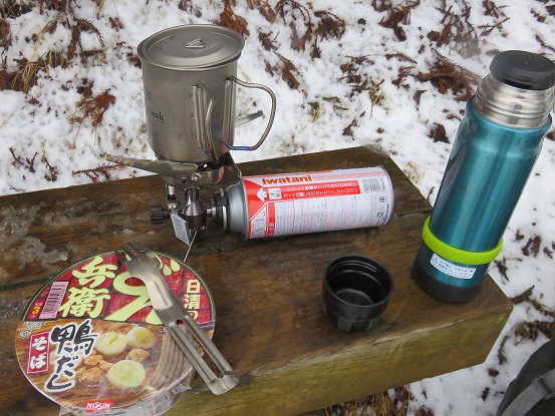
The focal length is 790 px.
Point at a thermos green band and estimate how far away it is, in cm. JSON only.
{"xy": [457, 252], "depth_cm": 77.4}
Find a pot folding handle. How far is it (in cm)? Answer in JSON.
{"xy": [271, 113], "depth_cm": 79.7}
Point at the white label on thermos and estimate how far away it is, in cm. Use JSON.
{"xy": [452, 268], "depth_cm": 78.7}
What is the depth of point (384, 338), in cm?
78.7
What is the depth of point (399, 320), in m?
0.80
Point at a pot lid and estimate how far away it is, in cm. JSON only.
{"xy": [192, 47], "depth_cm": 76.3}
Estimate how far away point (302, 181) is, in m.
0.86
